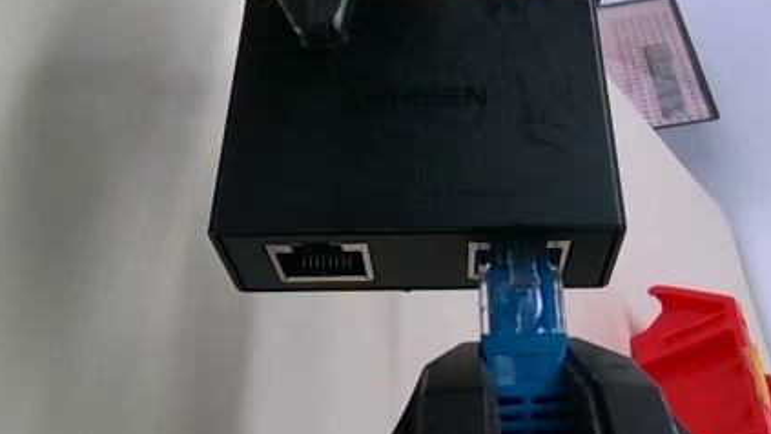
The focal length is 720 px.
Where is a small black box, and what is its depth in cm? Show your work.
Position in the image: (431, 139)
Edges: (224, 142), (610, 138)
Span in the image = √((610 - 224)² + (142 - 138)²) = 386 px
Real span ≈ 6.2 cm
Depth = focal length · real span / span in the image = 720 · 6.2 / 386 = 11.6 cm
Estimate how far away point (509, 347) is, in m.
0.097
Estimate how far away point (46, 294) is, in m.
0.180
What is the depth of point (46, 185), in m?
0.194
